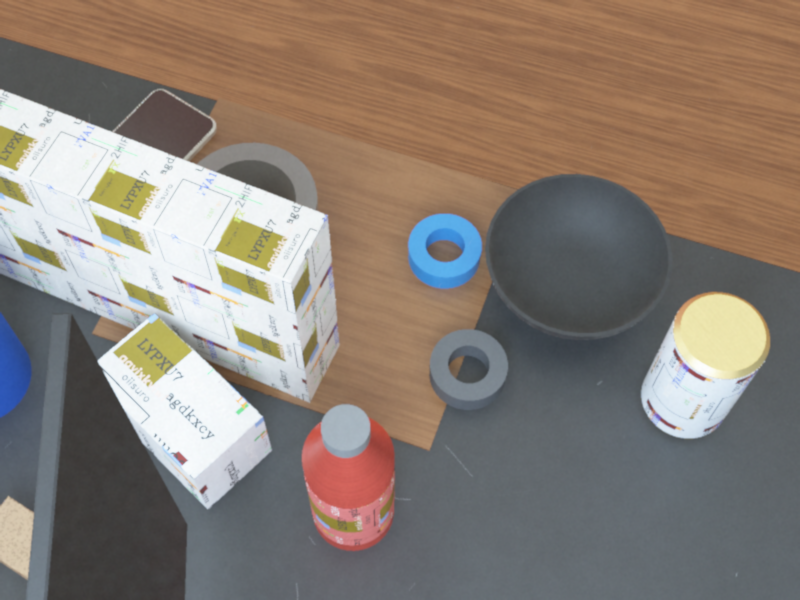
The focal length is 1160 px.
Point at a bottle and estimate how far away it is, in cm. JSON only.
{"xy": [350, 478], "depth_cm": 72.4}
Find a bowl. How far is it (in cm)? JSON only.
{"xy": [578, 256], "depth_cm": 94.9}
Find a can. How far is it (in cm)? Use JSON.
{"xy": [704, 364], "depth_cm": 77.9}
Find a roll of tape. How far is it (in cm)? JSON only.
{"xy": [449, 232], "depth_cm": 94.8}
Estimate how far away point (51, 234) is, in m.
0.819
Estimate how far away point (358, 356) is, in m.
0.911
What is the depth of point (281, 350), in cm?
82.3
